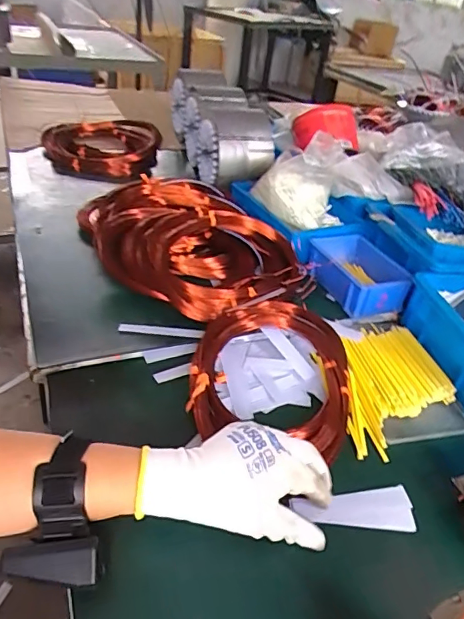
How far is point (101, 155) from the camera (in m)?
0.994
